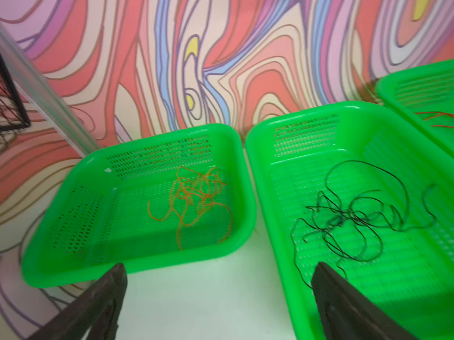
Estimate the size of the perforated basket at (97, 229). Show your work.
True size ≈ 37.2 cm
Opposite edges: (40, 224), (250, 183)
Size in pixels = √((250 - 40)² + (224 - 183)²) = 214 px
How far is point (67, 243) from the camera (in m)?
0.352
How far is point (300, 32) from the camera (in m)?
0.374
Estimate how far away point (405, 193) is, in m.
0.305
